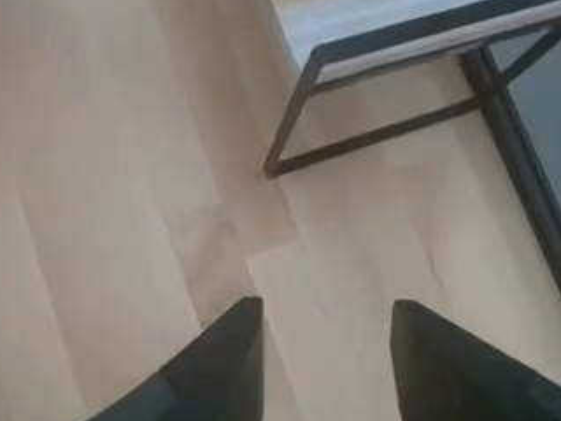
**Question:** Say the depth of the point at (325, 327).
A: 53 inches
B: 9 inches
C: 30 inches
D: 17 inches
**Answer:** D: 17 inches

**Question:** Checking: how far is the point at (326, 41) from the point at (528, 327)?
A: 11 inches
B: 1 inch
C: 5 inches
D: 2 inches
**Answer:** A: 11 inches

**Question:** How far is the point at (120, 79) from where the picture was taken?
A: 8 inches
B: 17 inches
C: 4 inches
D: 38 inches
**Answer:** B: 17 inches

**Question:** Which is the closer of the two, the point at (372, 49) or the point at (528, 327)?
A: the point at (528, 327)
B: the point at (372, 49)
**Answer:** B: the point at (372, 49)

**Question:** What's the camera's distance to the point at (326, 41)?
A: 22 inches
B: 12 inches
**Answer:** B: 12 inches

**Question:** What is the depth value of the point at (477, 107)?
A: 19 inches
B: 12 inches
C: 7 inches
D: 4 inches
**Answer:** A: 19 inches

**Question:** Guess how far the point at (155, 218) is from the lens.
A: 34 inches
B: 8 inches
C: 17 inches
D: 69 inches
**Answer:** C: 17 inches

